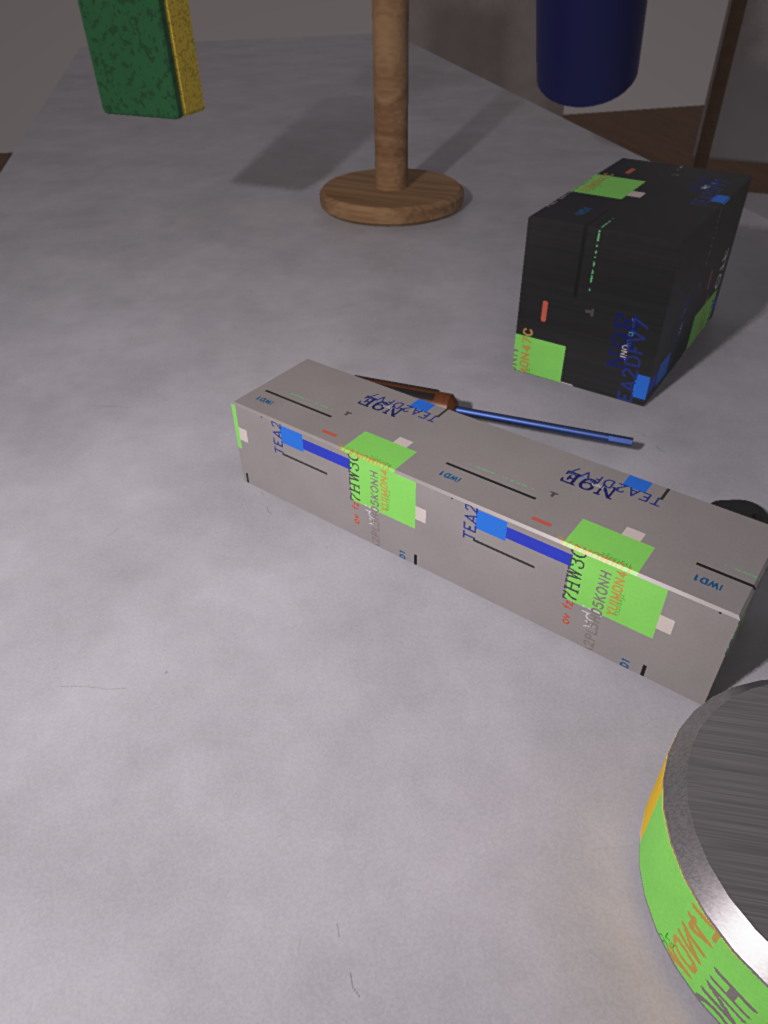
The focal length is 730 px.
What is the distance between the camera and the box at pixel (512, 520)? Answer: 8.9 in
Based on this photo, what's the distance between the spot at (234, 154) and the spot at (332, 670)? Answer: 26.1 in
For the spot at (724, 149) and the spot at (215, 813), whose distance to the camera is larger? Answer: the spot at (724, 149)
Roughly how much farther back than the spot at (332, 670) is the spot at (504, 311)? Answer: 8.1 in
Camera-to-spot at (234, 154) range? Answer: 28.9 in
How far back from the lens is the spot at (197, 99)? Answer: 17.0 in
distance camera the spot at (157, 880) Answer: 7.1 in
